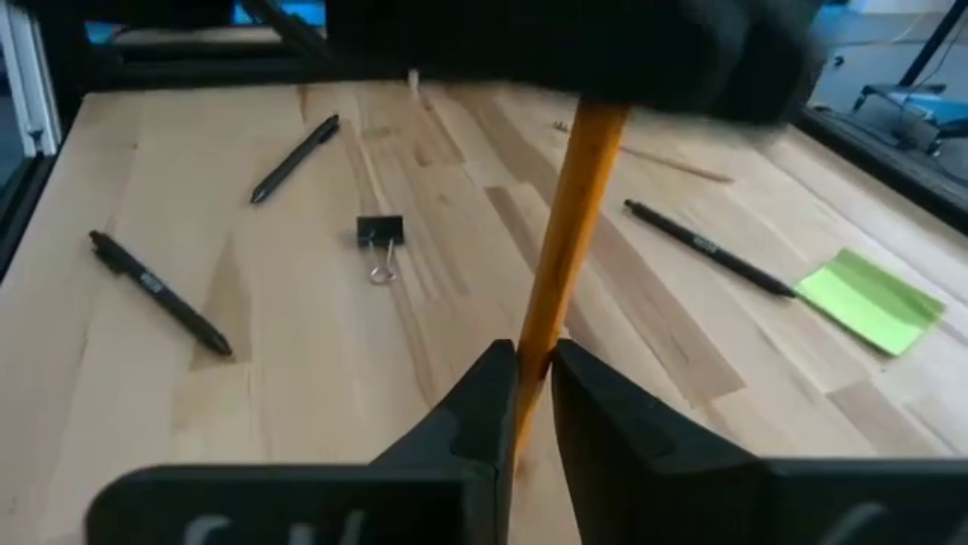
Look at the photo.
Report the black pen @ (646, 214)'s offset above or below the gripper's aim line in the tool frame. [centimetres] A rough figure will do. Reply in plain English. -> Go 4 cm down.
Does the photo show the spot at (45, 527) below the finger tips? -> Yes.
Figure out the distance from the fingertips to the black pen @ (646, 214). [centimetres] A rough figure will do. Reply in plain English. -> I estimate 32 cm.
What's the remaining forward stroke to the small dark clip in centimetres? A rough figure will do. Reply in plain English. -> Around 23 cm forward.
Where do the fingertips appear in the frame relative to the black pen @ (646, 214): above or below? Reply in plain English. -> The fingertips appear below the black pen @ (646, 214) in the frame.
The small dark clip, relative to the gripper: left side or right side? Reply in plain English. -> Hmm, left.
